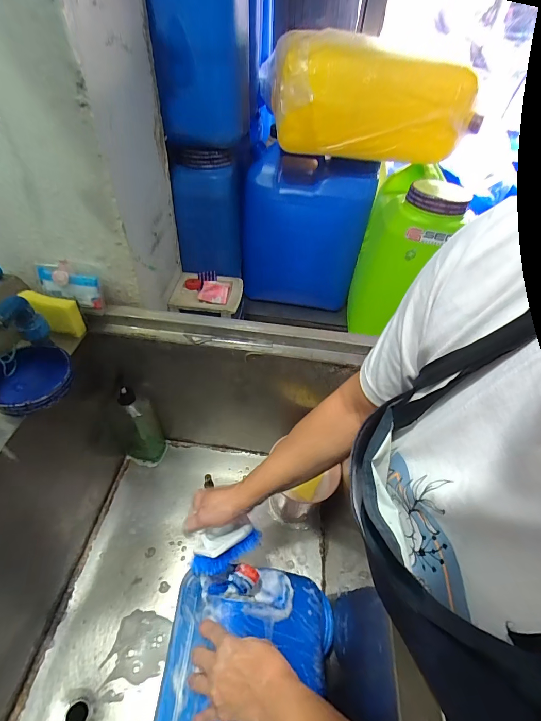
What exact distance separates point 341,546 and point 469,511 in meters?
0.665

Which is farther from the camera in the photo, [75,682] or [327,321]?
[327,321]

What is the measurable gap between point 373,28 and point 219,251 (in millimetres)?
848

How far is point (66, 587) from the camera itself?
0.676m

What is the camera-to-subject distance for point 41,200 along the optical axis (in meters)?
0.517

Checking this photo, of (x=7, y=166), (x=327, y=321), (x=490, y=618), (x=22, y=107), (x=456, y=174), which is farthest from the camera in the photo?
(x=327, y=321)

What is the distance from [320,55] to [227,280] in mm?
489

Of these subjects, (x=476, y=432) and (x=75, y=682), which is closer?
(x=476, y=432)

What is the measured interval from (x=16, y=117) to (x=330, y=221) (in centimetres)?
67.4

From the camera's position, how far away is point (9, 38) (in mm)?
381

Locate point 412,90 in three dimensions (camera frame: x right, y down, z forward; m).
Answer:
(0.263, -0.499, 0.614)

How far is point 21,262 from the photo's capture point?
1.981 feet

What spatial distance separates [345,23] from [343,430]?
197.7 cm

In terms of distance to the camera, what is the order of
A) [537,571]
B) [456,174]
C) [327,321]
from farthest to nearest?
1. [327,321]
2. [456,174]
3. [537,571]

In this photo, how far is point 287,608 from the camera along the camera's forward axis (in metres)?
0.512

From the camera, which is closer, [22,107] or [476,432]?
[476,432]

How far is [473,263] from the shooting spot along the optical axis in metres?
0.233

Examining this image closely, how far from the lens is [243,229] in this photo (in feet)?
2.909

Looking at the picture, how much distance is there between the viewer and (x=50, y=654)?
0.606 metres

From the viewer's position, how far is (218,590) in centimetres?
50.1

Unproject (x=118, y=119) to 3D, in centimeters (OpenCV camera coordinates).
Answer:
(-24.7, -39.3, 54.0)

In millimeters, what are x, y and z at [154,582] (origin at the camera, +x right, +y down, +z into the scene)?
(-243, 465, 695)

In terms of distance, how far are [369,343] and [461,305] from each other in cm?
37.8
